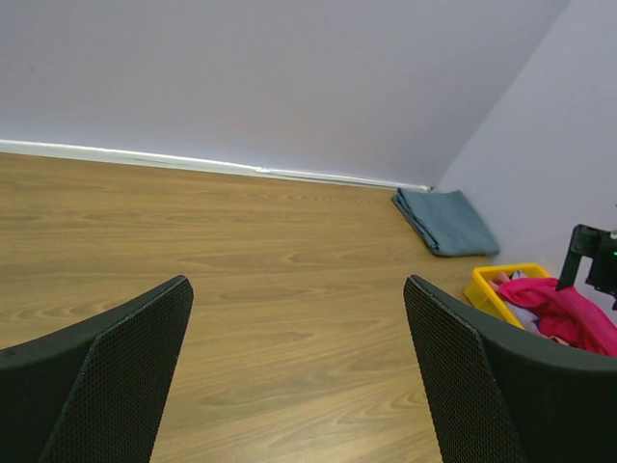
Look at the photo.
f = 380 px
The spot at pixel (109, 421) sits 9.0cm from the camera.
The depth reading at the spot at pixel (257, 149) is 81.0cm.
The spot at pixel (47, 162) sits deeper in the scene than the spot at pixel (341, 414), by 11.5cm.
